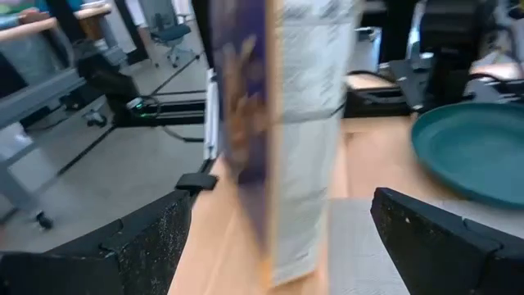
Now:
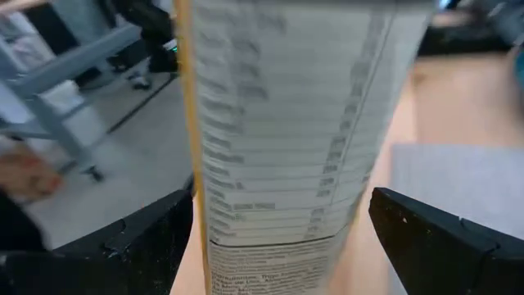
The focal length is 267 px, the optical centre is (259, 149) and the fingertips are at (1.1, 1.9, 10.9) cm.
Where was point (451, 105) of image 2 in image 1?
[372, 162]
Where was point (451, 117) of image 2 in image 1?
[372, 173]
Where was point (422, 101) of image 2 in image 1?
[352, 156]
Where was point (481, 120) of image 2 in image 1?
[393, 178]
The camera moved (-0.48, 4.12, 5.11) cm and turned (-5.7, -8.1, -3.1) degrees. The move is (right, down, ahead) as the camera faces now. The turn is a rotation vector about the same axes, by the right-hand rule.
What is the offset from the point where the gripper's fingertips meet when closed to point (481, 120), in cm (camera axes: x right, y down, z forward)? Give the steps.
Match in image 1: (393, 178)
Lens distortion: small
Without the rotation = (393, 178) rotated by (5.7, 8.1, 3.1) degrees = (442, 161)
Shift in y = 161 - 120 = 41 px
Pixels from centre = 161 - 149 = 12 px
Depth = (focal length * move down - pixels from centre * move ahead) / shift = (267 * 4.12 - 12 * 5.11) / 41 = (1100.04 - 61.32) / 41 = 1038.72 / 41 = 25.3 cm
Right of the camera: about 21.3 cm
Down from the camera: about -2.8 cm
From the fingertips = (right, down, depth) - fingertips = (21.3, -2.8, 25.3) - (1.1, 1.9, 10.9) = (20.2, -4.7, 14.4) cm
Would closing now pinch that exact spot? no
